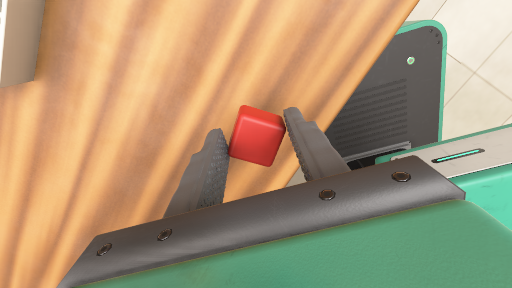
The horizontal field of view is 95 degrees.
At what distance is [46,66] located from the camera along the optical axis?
20.7 cm

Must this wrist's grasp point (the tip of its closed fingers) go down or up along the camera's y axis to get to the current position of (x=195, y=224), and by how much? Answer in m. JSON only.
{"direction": "down", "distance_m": 0.034}

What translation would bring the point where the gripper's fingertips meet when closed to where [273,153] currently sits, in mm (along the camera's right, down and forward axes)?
(13, 16, -12)

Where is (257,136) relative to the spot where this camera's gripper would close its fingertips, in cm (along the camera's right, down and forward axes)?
(0.1, 0.4, -1.9)

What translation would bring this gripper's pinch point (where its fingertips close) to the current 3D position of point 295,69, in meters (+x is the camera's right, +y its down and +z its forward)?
(0.036, -0.058, 0.027)

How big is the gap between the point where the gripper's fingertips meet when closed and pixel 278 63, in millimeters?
70

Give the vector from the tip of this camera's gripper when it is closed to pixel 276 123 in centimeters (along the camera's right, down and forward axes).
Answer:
(1.5, -0.5, -1.9)

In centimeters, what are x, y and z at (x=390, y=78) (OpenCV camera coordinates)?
(40.0, -19.5, 69.9)

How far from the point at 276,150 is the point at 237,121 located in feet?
0.12

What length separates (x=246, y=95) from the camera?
22.1 cm

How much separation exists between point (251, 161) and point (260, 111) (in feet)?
0.13

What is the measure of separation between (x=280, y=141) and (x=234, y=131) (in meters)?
0.03

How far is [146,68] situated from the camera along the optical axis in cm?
20.9

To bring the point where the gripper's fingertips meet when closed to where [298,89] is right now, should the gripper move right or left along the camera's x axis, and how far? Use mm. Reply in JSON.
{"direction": "right", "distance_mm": 40}

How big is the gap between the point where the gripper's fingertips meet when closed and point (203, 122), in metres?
0.07

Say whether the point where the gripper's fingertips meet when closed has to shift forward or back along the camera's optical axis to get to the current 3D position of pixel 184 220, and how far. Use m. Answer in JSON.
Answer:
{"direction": "back", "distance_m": 0.110}

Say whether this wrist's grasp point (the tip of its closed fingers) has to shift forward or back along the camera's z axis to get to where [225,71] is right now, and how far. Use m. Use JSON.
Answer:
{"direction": "forward", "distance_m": 0.026}

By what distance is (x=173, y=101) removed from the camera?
0.22 metres

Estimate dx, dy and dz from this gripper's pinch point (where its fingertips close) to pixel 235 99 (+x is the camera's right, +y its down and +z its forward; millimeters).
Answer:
(-19, -33, 37)

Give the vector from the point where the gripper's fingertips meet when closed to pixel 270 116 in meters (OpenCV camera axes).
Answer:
(0.011, -0.011, -0.010)
